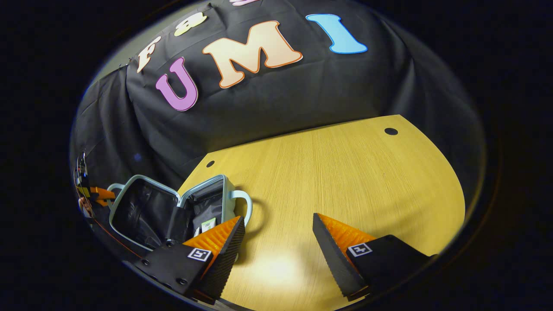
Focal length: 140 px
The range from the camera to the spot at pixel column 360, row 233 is 9.0 cm.
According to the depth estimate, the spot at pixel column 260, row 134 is 62.9 cm from the camera.
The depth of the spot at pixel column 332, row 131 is 52.1 cm.
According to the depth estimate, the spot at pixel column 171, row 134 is 65.2 cm from the camera.
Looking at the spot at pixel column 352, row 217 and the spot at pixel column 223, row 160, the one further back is the spot at pixel column 223, row 160.
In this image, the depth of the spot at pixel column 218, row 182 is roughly 40.0 cm.
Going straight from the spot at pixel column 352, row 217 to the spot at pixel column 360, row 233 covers 18.9 cm.
